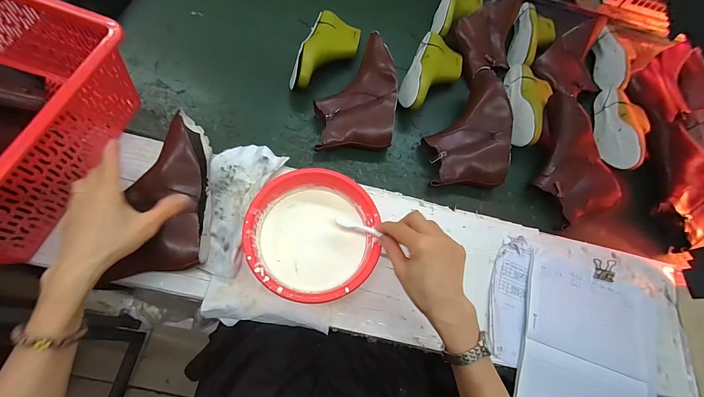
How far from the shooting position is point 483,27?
0.721 m

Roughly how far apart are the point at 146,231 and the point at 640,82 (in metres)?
1.099

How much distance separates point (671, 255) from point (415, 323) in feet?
1.883

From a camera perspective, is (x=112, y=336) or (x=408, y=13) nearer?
(x=408, y=13)

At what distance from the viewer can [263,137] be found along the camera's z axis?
0.592m

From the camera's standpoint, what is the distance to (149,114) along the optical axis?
0.582m

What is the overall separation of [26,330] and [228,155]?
0.321m

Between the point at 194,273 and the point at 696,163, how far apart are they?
3.317 feet

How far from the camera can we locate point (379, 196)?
1.746ft

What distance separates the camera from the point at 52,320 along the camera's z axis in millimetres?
287

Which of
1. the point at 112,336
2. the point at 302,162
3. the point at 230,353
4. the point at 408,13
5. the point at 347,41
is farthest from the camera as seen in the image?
the point at 112,336

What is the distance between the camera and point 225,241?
18.08 inches

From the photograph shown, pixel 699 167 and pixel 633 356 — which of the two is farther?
pixel 699 167

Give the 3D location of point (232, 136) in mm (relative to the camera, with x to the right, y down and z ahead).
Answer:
(-237, -122, 587)

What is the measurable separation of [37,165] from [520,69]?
2.934 feet

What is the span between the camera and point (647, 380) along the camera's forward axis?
0.471 meters

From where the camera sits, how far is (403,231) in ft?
1.189

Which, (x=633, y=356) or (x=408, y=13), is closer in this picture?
(x=633, y=356)

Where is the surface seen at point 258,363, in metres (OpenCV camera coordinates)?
(-0.146, 0.256, 0.462)

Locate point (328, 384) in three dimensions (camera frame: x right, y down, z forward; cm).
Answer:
(-3.7, 29.6, 47.3)

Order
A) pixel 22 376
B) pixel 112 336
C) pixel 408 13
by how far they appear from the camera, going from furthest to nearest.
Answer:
1. pixel 112 336
2. pixel 408 13
3. pixel 22 376

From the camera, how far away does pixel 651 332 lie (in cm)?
50.4

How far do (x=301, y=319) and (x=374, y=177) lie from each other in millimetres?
289
